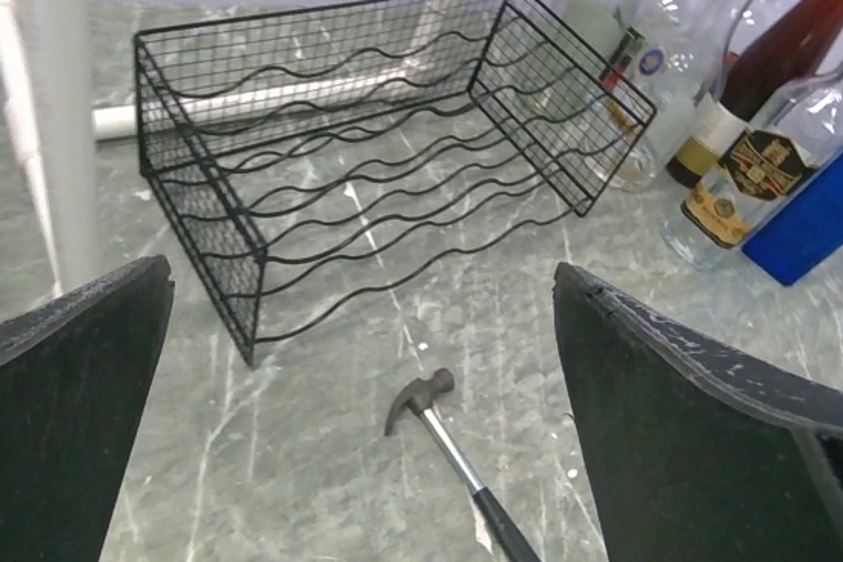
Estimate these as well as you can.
How wide is the brown label @ (762,163), for grasping purposes? Use a full sentence. Answer: The true width of the brown label @ (762,163) is 6.2 cm.
Nearer to camera: the brown label @ (762,163), or the hammer @ (419,393)? Use a full sentence. Answer: In the comparison between the brown label @ (762,163) and the hammer @ (419,393), the closer to the camera is the hammer.
If you stretched a string from the rack @ (360,128) straight to the hammer @ (419,393), how long would it be? Use a full sentence. Answer: The distance separating the rack @ (360,128) and the hammer @ (419,393) is roughly 28.9 cm.
